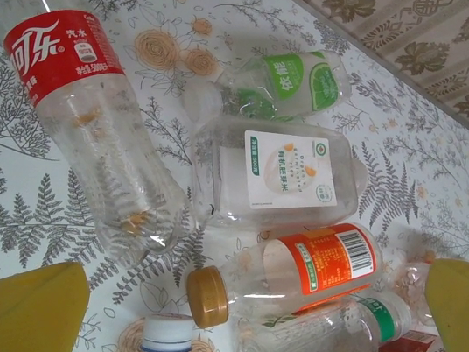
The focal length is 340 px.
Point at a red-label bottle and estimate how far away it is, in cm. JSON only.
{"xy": [63, 108], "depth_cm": 20.5}
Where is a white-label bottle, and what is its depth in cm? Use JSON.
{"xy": [273, 173], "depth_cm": 26.9}
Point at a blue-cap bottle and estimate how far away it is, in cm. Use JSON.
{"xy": [166, 334], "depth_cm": 21.0}
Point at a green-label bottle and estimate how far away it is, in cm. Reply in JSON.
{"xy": [291, 86], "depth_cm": 29.4}
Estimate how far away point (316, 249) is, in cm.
26.6
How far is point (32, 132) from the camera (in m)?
0.239
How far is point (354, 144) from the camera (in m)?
0.397
